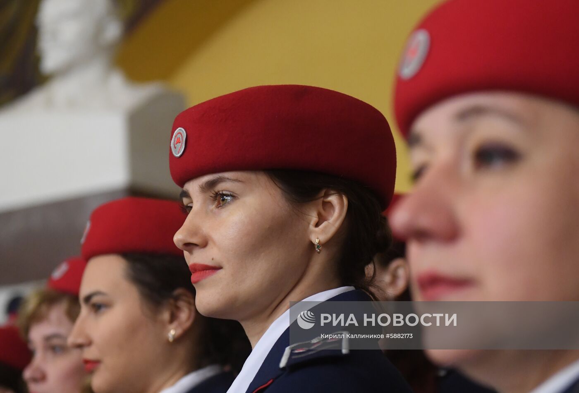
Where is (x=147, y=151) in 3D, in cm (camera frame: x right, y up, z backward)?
(-79, 25, -394)

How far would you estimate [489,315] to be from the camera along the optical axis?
0.66 metres

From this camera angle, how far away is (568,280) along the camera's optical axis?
66 centimetres

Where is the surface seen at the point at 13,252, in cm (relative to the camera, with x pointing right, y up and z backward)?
(-153, -31, -392)

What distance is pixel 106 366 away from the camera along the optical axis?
6.23ft

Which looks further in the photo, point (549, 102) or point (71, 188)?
point (71, 188)

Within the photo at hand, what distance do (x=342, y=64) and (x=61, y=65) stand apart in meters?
1.68

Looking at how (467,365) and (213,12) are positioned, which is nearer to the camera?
(467,365)

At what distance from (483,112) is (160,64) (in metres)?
5.04

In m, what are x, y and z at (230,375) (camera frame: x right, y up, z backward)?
(-0.16, -0.48, -1.90)

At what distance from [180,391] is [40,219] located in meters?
2.40

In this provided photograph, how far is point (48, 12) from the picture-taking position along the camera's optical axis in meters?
4.09

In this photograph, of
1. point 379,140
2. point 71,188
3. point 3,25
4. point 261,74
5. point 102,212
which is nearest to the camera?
point 379,140

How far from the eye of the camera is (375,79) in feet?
12.4

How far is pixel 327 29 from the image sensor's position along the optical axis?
4.38m

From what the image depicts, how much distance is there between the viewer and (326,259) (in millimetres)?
1367

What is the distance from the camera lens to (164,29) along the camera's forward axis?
5.47m

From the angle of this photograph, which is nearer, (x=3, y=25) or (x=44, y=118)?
(x=44, y=118)

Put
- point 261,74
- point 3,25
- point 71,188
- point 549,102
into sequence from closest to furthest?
1. point 549,102
2. point 71,188
3. point 261,74
4. point 3,25

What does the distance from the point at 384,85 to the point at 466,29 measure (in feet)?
10.1

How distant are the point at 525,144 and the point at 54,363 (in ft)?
7.35

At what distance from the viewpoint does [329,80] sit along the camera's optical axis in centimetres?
407

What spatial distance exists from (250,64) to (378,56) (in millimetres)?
1120
